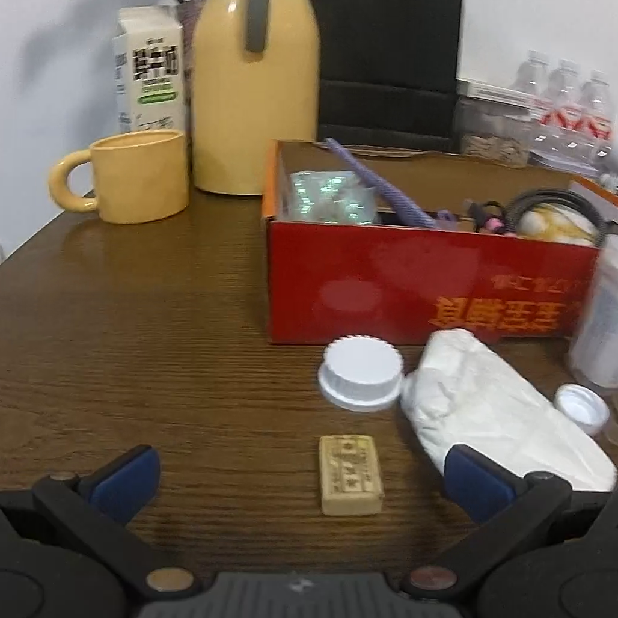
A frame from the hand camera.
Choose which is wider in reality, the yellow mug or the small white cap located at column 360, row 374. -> the yellow mug
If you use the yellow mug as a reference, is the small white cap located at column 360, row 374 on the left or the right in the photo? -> right
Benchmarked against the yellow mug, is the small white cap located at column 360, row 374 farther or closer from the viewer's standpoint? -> closer
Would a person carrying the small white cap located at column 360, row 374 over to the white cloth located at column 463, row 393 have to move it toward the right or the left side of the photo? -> right
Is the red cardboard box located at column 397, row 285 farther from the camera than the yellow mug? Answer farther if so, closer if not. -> closer
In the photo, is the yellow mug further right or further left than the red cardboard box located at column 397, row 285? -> left
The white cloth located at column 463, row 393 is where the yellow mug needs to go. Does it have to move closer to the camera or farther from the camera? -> closer
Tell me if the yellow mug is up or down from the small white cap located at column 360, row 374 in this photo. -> up
